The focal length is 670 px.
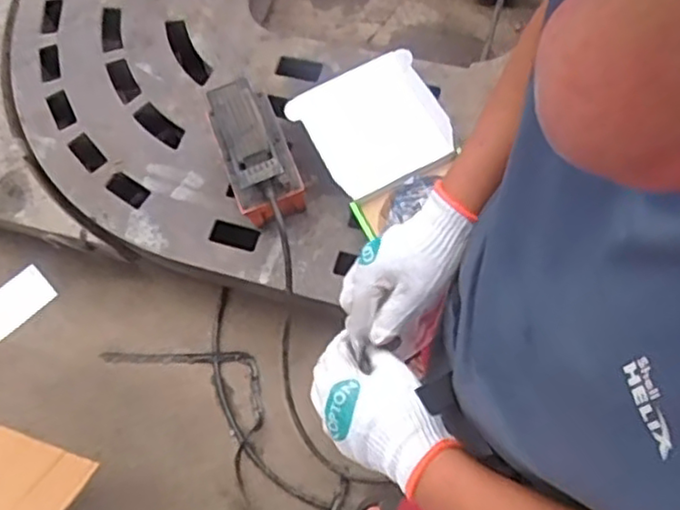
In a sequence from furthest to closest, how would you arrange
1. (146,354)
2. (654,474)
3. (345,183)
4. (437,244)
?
(146,354) → (345,183) → (437,244) → (654,474)

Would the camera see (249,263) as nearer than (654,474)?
No

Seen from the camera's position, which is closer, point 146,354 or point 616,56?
point 616,56

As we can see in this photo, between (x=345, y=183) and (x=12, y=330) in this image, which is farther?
(x=12, y=330)

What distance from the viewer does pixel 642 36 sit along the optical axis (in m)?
0.08

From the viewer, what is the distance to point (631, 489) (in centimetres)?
33.2

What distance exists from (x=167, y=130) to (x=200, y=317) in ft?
1.48

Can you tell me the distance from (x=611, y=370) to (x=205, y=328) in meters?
1.30

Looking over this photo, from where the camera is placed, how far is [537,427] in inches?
17.33

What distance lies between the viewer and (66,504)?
125.2 cm

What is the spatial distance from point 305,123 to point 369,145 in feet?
0.49

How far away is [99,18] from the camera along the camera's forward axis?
1700 mm

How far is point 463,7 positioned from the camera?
5.951 ft

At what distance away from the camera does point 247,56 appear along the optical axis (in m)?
1.58

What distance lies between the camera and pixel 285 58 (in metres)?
1.56

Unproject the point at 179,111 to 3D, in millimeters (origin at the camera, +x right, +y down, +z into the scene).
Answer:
(-374, -335, 1567)

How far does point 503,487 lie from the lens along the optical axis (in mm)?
496

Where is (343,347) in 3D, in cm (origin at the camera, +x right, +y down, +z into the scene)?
(0.3, 8.2, 59.4)

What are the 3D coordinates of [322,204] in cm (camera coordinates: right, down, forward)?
(-3.8, -11.0, 144.4)

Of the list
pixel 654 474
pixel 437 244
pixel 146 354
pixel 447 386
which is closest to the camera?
pixel 654 474

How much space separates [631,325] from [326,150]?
1146 millimetres

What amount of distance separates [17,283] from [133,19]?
70.6 cm

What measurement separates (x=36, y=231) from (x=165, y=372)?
425mm
